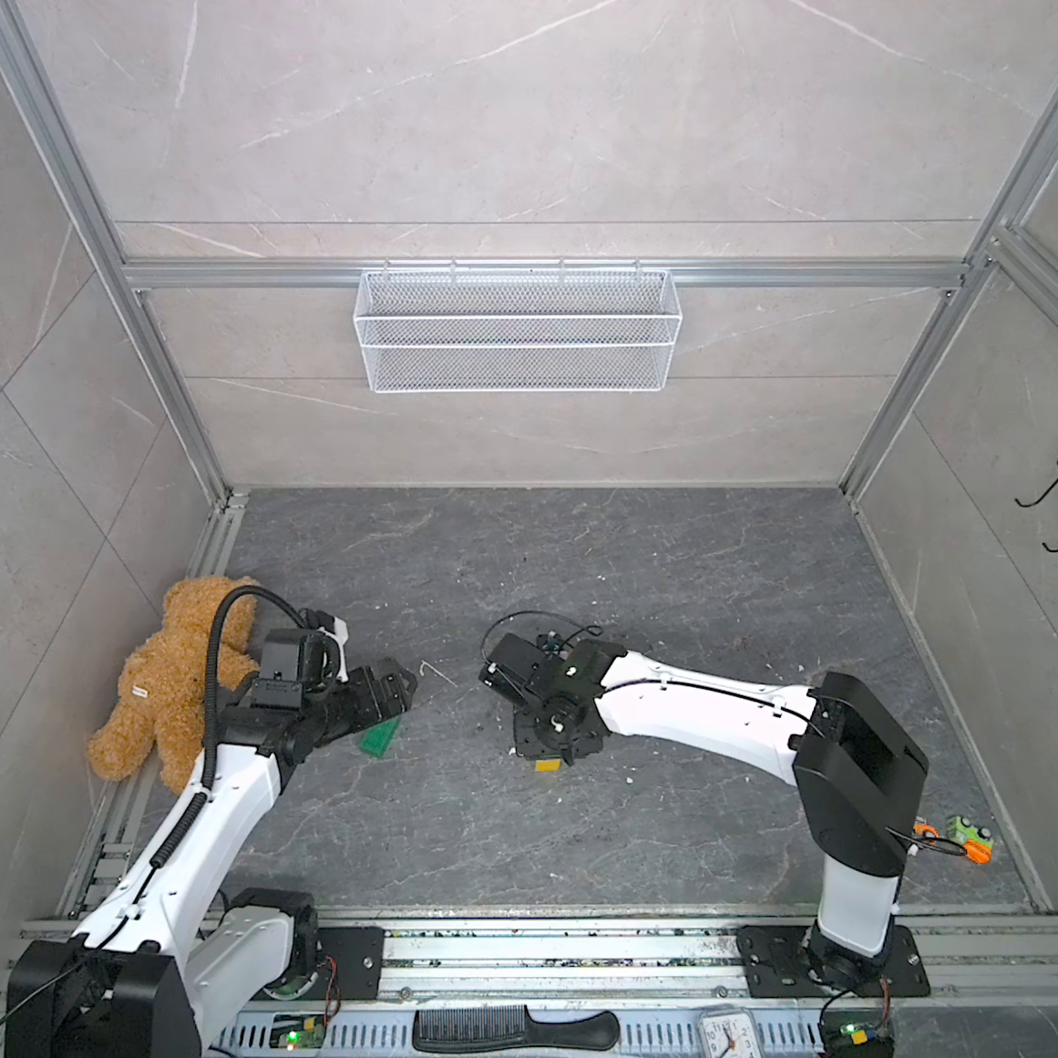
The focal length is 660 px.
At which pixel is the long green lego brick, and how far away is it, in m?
(376, 739), 0.906 m
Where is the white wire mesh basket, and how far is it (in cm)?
(411, 342), 95.6 cm
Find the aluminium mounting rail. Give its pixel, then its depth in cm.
(1014, 960), 76.6 cm
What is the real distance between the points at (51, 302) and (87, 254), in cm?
11.4
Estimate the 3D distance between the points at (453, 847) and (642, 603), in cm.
47.0
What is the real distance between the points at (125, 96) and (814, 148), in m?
0.832
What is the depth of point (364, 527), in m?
1.183
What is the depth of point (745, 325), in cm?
102.0
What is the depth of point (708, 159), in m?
0.836
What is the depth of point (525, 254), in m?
0.929
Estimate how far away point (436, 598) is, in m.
1.080
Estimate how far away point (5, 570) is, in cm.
75.2
